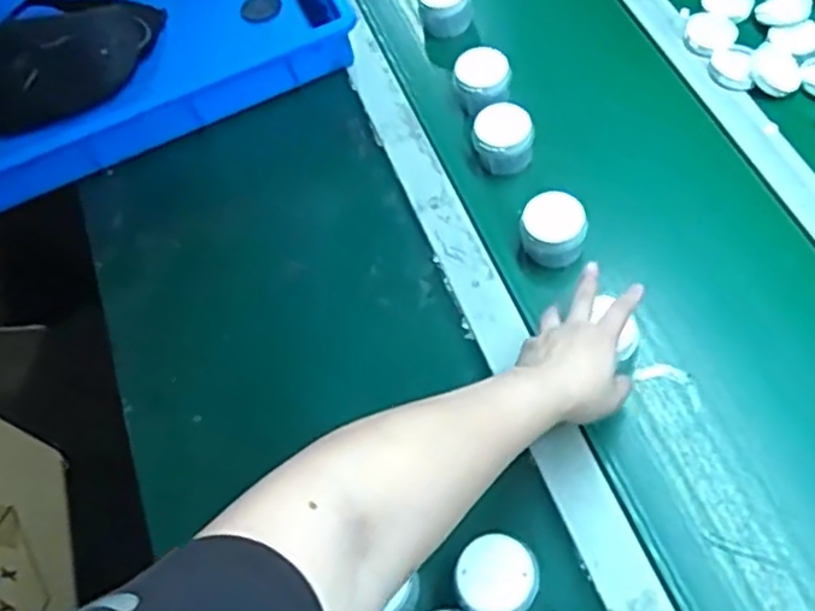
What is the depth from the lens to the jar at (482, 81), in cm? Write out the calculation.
Opposite edges: (474, 47), (473, 115)
Physical size across the view ≈ 8.0 cm
Size in the image = sqrt((474 - 473)^2 + (115 - 47)^2) = 68 px
Focal length ≈ 770 px
Depth = focal length * physical size / size in the image = 770 * 8.0 / 68 = 90.6 cm
